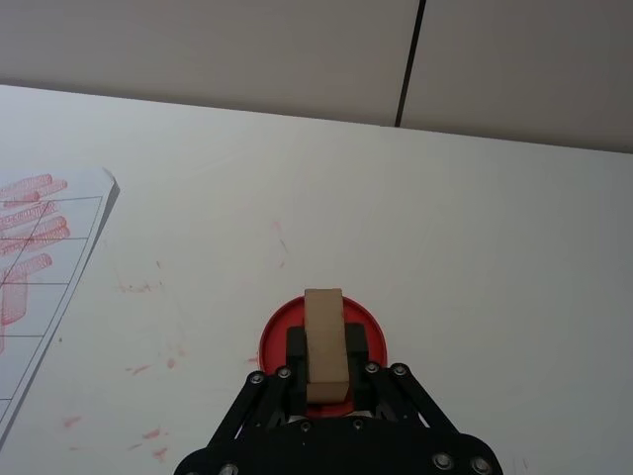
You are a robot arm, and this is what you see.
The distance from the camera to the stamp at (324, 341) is 6 inches.
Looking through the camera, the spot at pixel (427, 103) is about 13 inches away.
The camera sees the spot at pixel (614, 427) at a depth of 8 inches.
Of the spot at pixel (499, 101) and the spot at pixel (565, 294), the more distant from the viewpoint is the spot at pixel (499, 101).
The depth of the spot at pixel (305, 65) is 13 inches.
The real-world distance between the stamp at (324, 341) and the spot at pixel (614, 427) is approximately 7 inches.
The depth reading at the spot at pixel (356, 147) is 12 inches.
